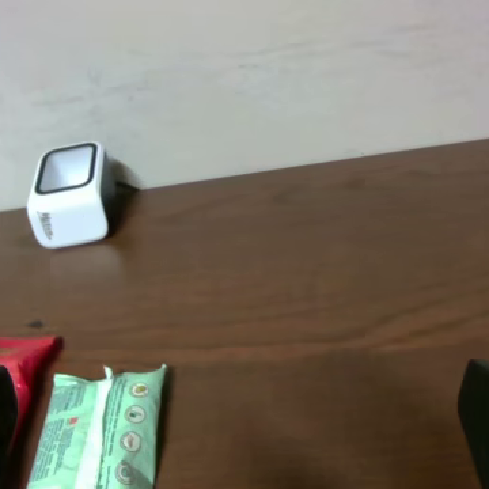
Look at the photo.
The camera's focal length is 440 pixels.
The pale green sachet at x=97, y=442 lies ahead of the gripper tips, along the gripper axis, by 110 millimetres.
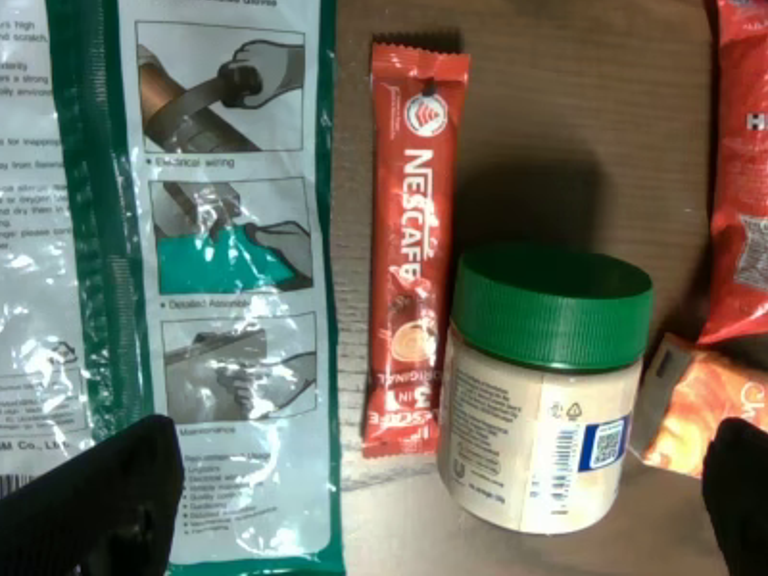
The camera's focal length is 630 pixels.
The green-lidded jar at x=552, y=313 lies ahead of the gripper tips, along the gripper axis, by 83 millimetres.
